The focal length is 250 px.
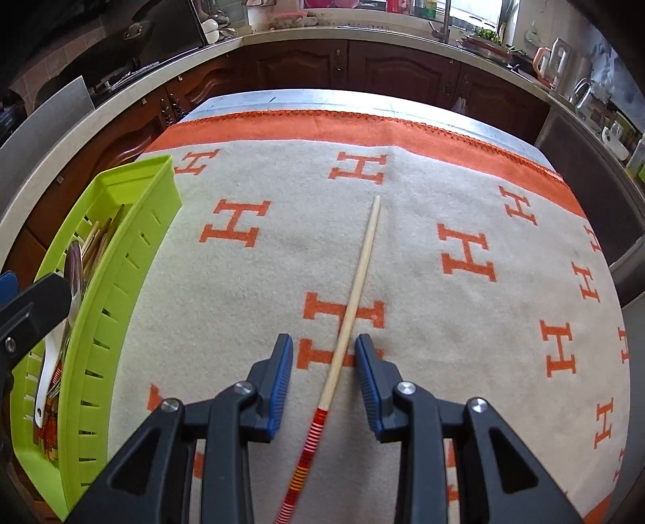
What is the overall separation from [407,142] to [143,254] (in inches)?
10.56

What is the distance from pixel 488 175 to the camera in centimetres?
21.0

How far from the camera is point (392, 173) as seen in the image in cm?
19.7

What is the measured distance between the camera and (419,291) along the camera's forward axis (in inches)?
5.64

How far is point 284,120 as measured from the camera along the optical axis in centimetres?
25.3

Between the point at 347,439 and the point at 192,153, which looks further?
the point at 192,153

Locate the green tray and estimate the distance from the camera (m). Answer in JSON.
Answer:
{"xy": [121, 250], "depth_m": 0.118}

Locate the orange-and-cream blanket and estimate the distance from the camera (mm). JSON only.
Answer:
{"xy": [504, 323], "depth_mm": 131}

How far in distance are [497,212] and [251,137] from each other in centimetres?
26.5

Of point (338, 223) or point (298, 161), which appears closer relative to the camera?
point (338, 223)

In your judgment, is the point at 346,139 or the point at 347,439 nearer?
the point at 347,439

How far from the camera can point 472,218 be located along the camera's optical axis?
6.93 inches

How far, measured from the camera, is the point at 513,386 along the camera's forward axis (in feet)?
0.360

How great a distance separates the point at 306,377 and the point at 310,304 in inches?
1.61

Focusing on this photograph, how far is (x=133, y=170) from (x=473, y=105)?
928 mm

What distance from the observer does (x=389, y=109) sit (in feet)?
0.940

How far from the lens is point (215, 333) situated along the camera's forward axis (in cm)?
13.0

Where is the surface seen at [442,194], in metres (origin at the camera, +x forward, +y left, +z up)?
(0.188, -0.103, 0.073)

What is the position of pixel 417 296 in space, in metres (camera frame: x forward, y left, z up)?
(0.142, -0.057, -0.011)
